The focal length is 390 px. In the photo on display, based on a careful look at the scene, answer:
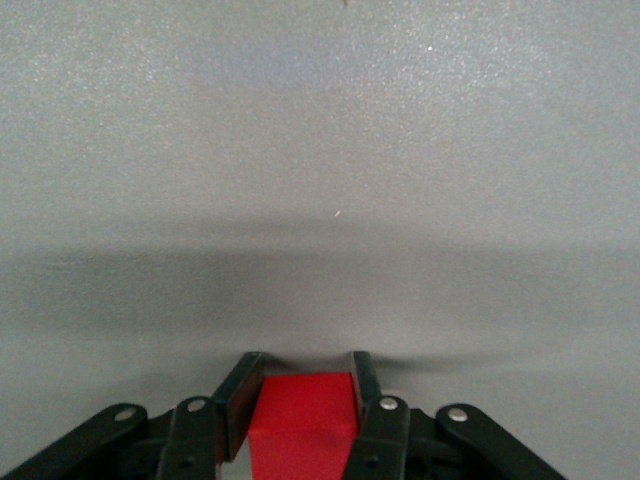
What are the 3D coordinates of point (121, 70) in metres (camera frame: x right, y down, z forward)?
(-0.070, -0.060, 0.134)

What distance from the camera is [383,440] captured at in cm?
9.3

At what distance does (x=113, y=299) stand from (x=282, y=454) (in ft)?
0.276

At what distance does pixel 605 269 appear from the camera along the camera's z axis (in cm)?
14.8

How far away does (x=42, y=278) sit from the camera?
5.67 inches

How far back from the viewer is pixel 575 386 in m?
0.155

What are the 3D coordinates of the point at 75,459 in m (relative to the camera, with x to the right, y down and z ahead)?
(-0.059, 0.052, 0.092)

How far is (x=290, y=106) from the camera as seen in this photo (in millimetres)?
137

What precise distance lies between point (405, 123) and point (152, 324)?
0.121m

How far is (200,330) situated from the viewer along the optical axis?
0.148 meters

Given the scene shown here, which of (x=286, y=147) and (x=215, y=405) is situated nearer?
(x=215, y=405)

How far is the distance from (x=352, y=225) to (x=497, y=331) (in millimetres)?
71

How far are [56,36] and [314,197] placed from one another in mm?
104

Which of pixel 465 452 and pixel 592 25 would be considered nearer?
pixel 465 452

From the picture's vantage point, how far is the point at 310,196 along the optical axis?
5.57 inches

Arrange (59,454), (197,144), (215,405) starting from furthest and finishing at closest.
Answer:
(197,144), (215,405), (59,454)

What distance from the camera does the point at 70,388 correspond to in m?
0.151

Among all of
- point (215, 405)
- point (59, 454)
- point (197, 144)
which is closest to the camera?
point (59, 454)

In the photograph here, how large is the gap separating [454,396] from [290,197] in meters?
0.102

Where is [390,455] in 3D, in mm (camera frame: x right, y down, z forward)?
(15, 48, 87)

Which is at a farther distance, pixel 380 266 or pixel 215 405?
pixel 380 266

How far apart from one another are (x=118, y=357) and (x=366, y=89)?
13.8 centimetres

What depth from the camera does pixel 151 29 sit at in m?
0.132
